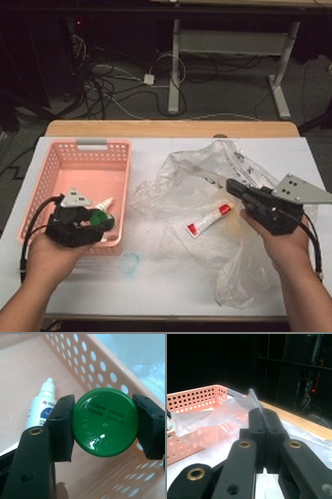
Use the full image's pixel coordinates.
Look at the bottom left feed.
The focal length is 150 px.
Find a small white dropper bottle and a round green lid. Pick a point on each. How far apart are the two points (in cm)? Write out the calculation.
Small white dropper bottle: pixel (42, 407), depth ≈ 15.6 cm
Round green lid: pixel (106, 423), depth ≈ 8.0 cm
Offset in the image plane ≈ 6.2 cm
Depth offset = 15.6 - 8.0 = 7.6 cm
Distance = √(offset in the image plane² + depth offset²) = √(6.2² + 7.6²) = 9.8 cm
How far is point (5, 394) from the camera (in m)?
0.192
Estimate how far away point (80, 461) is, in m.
0.165
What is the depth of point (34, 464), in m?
0.053
